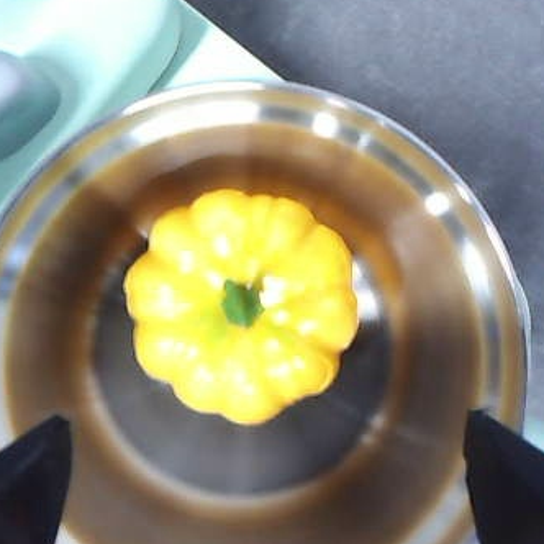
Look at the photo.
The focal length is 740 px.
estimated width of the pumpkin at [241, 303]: 7 cm.
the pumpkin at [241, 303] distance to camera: 23 cm.
